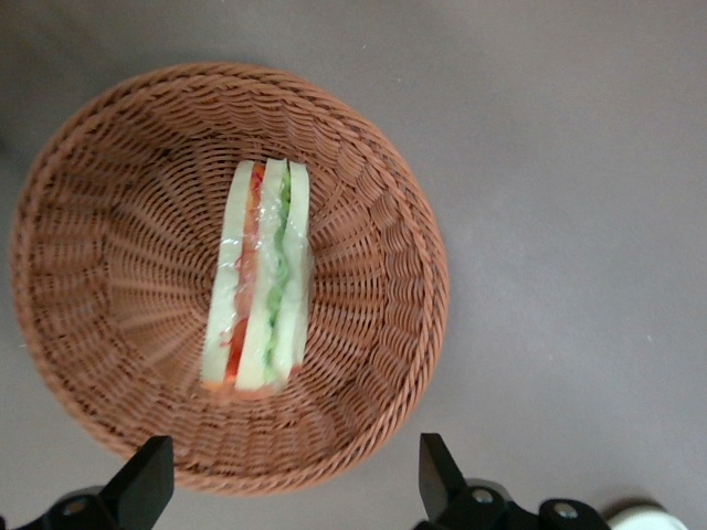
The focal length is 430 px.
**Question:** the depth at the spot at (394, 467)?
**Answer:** ~14.1 in

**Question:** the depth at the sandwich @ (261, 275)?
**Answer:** ~9.1 in

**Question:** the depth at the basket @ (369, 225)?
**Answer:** ~12.0 in

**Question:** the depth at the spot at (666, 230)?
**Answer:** ~12.3 in

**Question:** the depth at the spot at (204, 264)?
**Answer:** ~12.3 in

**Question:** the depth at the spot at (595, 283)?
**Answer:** ~12.7 in

